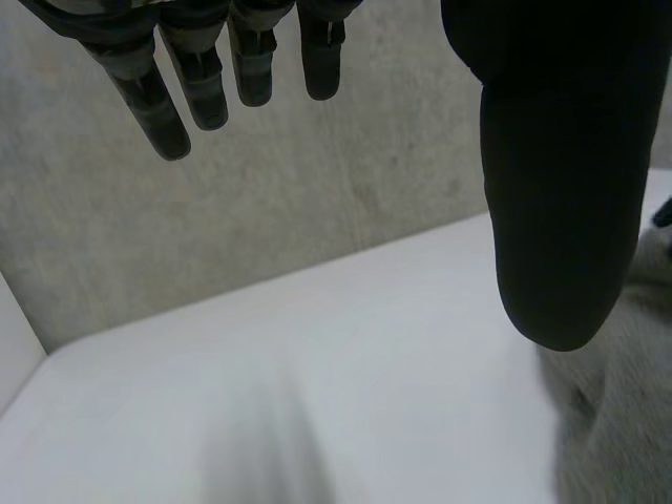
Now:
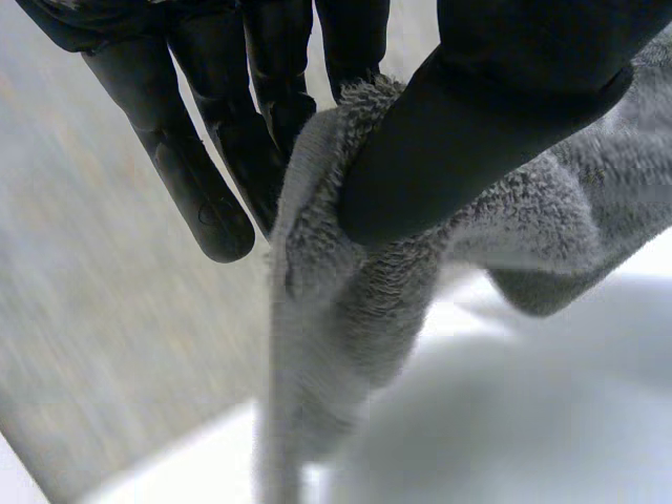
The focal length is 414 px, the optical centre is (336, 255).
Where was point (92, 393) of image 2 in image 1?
[84, 252]
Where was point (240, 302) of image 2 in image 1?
[231, 199]
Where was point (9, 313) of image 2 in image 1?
[14, 163]
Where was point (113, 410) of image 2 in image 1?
[101, 270]
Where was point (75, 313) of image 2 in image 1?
[76, 176]
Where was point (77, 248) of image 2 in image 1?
[85, 114]
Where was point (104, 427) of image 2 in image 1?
[91, 284]
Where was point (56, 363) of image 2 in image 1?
[53, 219]
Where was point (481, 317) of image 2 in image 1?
[441, 256]
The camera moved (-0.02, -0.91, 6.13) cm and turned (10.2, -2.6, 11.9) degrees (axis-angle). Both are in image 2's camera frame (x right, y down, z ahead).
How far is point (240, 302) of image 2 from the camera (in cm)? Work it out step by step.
Same point in image 1: (231, 199)
Lens distortion: small
With the camera's turn undone = (231, 199) rotated by (-10.2, 2.6, -11.9) degrees = (249, 293)
Disparity in x = 249 - 240 = 9 px, too small to triangulate
Depth by eye ≈ 64.6 cm
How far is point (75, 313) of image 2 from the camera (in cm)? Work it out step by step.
Same point in image 1: (76, 176)
Lens distortion: small
With the camera's turn undone = (76, 176) rotated by (-10.2, 2.6, -11.9) degrees = (100, 302)
Disparity in x = 100 - 75 = 25 px
Pixels from centre = 100 - 336 = -236 px
Depth = (focal length · move right - pixels from centre · move ahead) / disparity = (414 · (-0.02) - (-236) · 6.13) / 25 = (-8.28 - (-1446.68)) / 25 = 1438.4 / 25 = 57.5 cm
